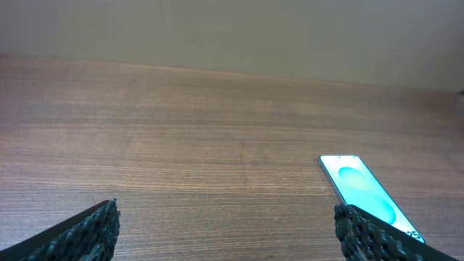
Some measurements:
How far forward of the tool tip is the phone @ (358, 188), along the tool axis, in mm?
That'd be 177 mm.
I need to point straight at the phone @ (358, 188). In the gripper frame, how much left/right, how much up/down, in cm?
To line the gripper up with the phone @ (358, 188) in its own frame, it should move 17.0 cm to the right and 13.5 cm down.
